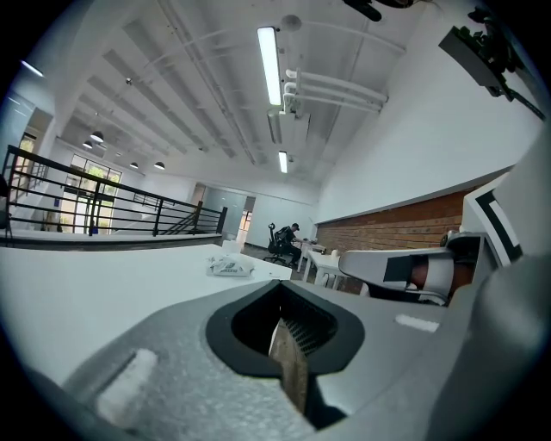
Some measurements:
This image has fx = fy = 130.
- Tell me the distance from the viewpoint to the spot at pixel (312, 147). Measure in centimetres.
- Roughly 323.3 centimetres.
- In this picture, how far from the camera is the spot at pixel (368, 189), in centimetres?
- I'd estimate 147.8 centimetres.
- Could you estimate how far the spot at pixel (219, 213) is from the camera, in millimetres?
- Its depth is about 4685 millimetres.
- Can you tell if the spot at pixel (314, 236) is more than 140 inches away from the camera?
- Yes.
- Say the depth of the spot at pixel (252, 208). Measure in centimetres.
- Maybe 542.9 centimetres.
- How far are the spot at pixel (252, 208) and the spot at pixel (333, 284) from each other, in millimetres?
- Approximately 4318 millimetres.
